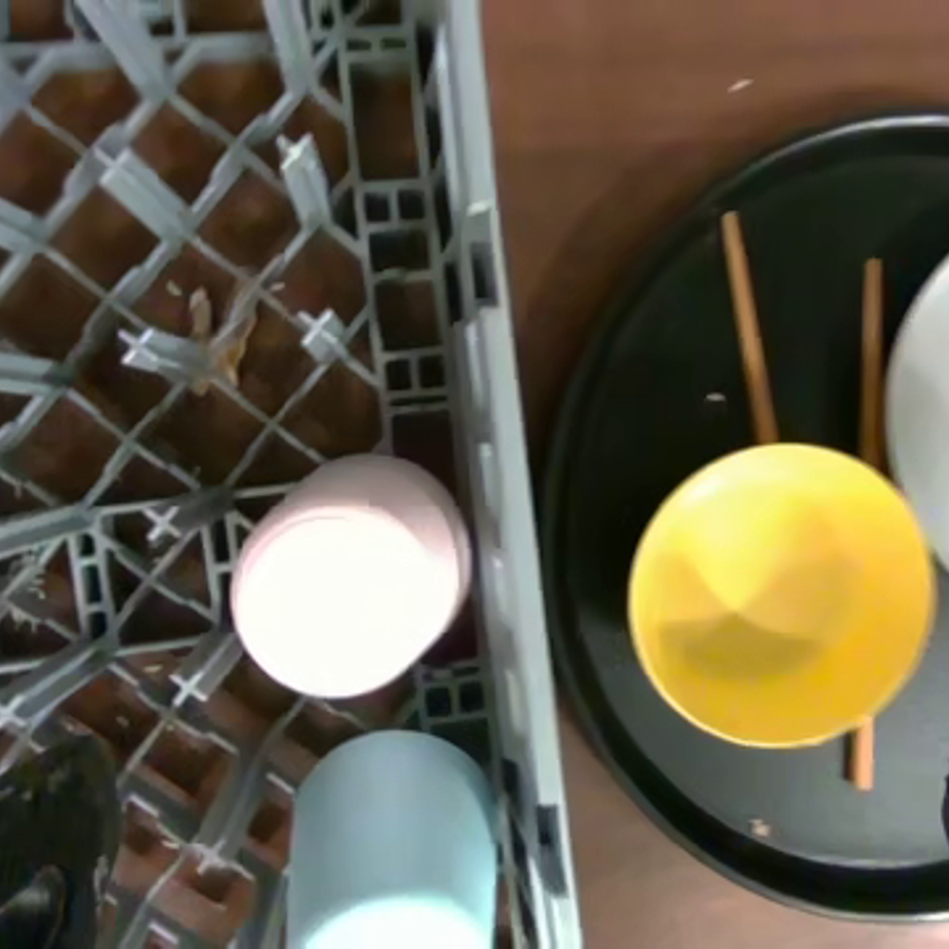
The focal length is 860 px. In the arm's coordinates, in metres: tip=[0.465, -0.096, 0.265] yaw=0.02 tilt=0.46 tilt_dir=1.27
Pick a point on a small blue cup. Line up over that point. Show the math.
Small blue cup: at (394, 831)
Where the gripper would land: (450, 580)
Gap right in the picture ≈ -0.017 m
Gap up in the picture ≈ -0.078 m
Picture right, in the arm's axes = (cos(yaw), sin(yaw)) = (cos(0.02), sin(0.02)) = (1.000, 0.020)
Picture up, in the arm's axes = (-sin(yaw), cos(yaw)) = (-0.020, 1.000)
Move = gap right × picture right + gap up × picture up = -0.017 × (1.000, 0.020) + (-0.078) × (-0.020, 1.000) = (-0.015, -0.078) m
Goal = tip + move = (0.465, -0.096) + (-0.015, -0.078) = (0.450, -0.174) m
Length of the move = √((-0.015)² + (-0.078)²) = 0.079 m
Lined up before the move (within 0.02 m)? 0.079 ≥ 0.02, so no
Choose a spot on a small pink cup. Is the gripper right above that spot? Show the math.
Small pink cup: at (349, 575)
Where the gripper would land: (450, 580)
Gap right in the picture ≈ -0.029 m
Gap up in the picture ≈ 0.004 m
Picture right, in the arm's axes = (cos(yaw), sin(yaw)) = (cos(0.02), sin(0.02)) = (1.000, 0.020)
Picture up, in the arm's axes = (-sin(yaw), cos(yaw)) = (-0.020, 1.000)
Move = gap right × picture right + gap up × picture up = -0.029 × (1.000, 0.020) + 0.004 × (-0.020, 1.000) = (-0.029, 0.003) m
Goal = tip + move = (0.465, -0.096) + (-0.029, 0.003) = (0.436, -0.093) m
Length of the move = √((-0.029)² + 0.003²) = 0.029 m
Lined up (within 0.02 m)? 0.029 ≥ 0.02, so no
